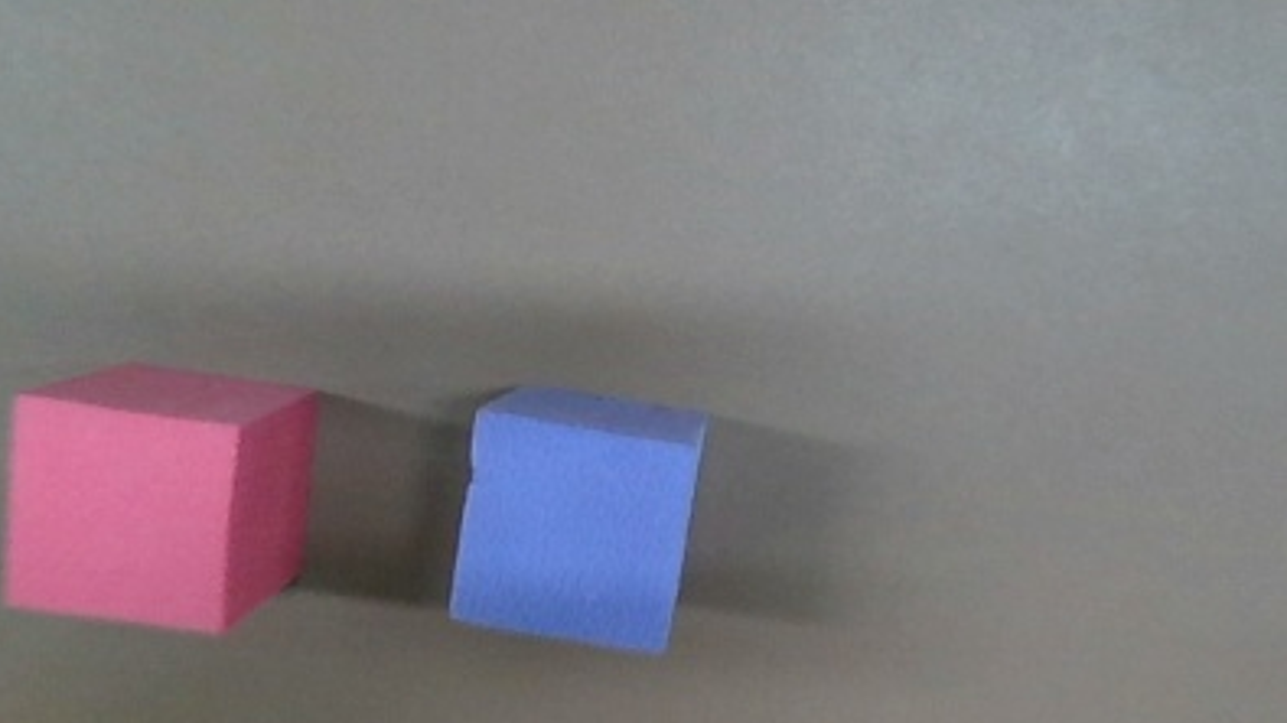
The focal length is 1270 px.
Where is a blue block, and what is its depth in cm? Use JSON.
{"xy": [581, 490], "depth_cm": 33.7}
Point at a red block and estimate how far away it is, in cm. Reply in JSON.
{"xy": [161, 480], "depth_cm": 33.0}
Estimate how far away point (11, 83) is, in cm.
36.8
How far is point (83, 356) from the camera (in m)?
0.38
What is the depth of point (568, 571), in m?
0.34
